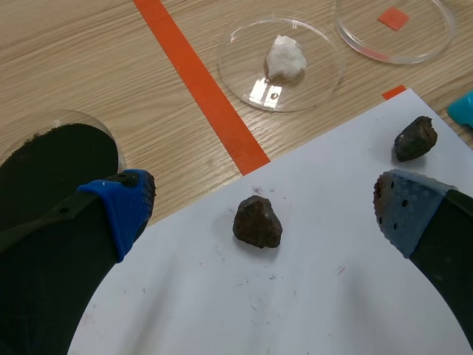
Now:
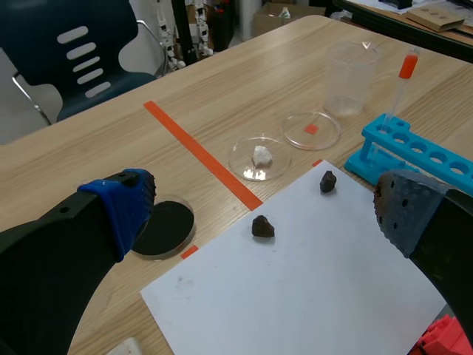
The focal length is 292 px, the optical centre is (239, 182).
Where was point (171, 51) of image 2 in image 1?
out of view
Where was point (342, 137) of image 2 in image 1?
[453, 47]
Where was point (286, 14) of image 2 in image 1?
out of view
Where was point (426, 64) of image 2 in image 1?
out of view
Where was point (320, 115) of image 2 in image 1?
out of view
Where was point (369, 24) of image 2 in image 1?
out of view
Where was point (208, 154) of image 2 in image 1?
[182, 39]
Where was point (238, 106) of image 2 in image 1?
out of view
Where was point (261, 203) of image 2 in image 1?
[267, 160]
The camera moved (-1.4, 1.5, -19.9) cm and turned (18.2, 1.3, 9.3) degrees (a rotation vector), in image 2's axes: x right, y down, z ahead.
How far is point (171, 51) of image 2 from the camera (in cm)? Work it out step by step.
Same point in image 1: out of view, so can't triangulate
Depth ~ 159.8 cm
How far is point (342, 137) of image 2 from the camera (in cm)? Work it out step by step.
Same point in image 1: (453, 47)
Lens distortion: small
Corrected for the turn = (453, 47) rotated by (-18.2, -1.3, -9.3) degrees = (408, 121)
Shift in x = 408 - 342 = 66 px
Pixels from centre = 408 - 239 = 169 px
Depth = (focal length * move right - pixels from centre * move ahead) / shift = (292 * (-1.4) - 169 * (-19.9)) / 66 = (-408.8 - (-3363.1)) / 66 = 2954.3 / 66 = 44.8 cm
